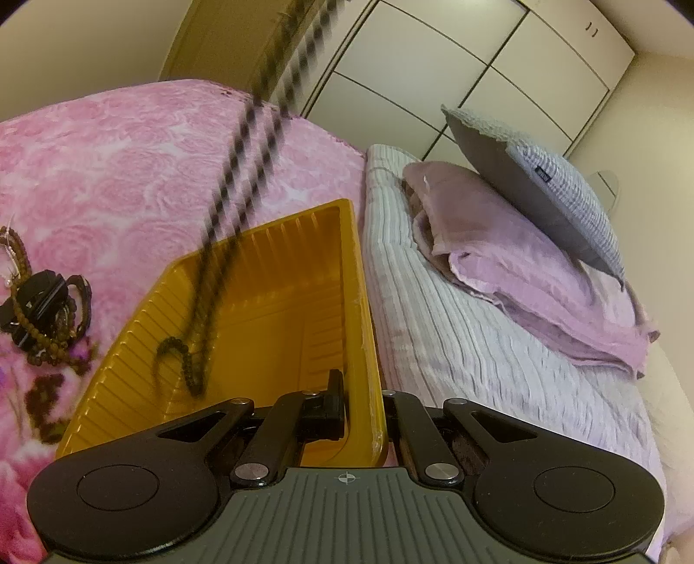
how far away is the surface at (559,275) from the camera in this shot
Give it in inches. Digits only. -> 18.7
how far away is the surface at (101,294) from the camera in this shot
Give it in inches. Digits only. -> 10.3
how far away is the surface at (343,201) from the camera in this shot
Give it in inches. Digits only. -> 10.2
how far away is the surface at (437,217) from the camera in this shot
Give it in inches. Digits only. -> 21.7
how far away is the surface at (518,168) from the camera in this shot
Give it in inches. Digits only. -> 15.7
